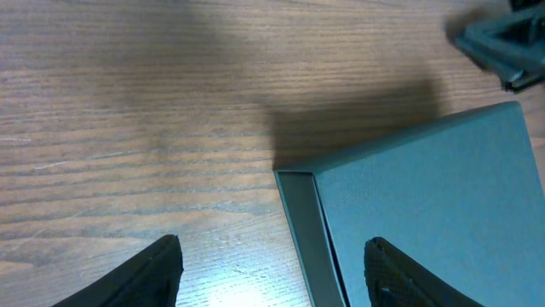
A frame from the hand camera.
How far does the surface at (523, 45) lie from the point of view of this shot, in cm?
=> 28.3 centimeters.
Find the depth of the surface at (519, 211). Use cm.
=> 22.1 centimeters.
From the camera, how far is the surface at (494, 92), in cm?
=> 34.4 centimeters.
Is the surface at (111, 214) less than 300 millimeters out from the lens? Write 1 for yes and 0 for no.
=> 1
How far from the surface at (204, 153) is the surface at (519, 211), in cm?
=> 26.1 centimeters.
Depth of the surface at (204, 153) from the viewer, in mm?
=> 232 millimeters.
